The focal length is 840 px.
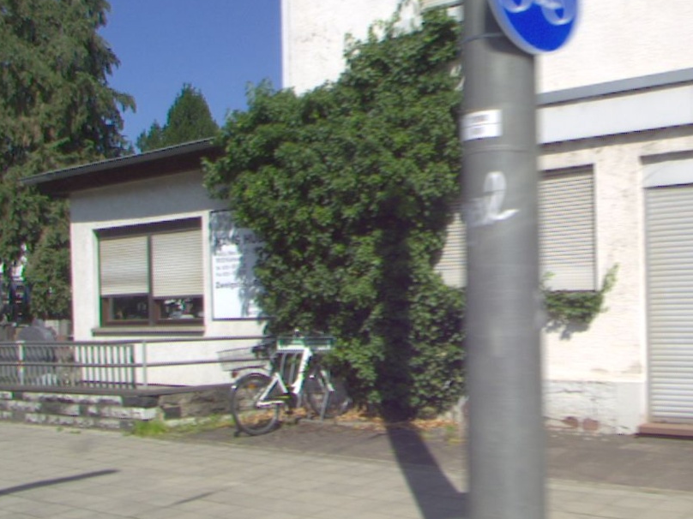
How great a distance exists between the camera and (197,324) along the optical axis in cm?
1278

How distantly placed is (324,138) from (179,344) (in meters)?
4.36

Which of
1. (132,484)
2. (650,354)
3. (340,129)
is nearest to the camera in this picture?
(132,484)

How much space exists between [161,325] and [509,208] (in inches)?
251

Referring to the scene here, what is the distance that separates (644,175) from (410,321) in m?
4.99

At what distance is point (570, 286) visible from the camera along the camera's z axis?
866 centimetres

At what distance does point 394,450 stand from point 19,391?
9117 mm

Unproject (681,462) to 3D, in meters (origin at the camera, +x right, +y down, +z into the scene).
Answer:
(2.90, 1.70, 6.89)

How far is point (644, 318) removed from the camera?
8163 millimetres

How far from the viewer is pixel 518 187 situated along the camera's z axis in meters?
9.21

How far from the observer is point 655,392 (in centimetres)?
805

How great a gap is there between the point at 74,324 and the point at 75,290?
521mm

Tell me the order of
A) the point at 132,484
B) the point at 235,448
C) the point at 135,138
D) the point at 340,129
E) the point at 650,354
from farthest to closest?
the point at 135,138 > the point at 340,129 > the point at 235,448 > the point at 650,354 > the point at 132,484

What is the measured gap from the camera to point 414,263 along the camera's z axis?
4126mm

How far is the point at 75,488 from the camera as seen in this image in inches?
295

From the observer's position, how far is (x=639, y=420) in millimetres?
8145

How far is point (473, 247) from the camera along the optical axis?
31.6ft

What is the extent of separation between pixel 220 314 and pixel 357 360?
2.95 metres

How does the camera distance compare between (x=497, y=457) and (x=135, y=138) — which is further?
(x=135, y=138)

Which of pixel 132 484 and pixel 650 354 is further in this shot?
pixel 650 354

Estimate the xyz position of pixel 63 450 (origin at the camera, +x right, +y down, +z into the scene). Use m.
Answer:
(-2.93, 1.96, 9.51)

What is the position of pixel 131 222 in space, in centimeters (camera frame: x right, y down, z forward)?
(-322, -53, 1388)

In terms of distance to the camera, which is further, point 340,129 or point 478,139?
point 340,129
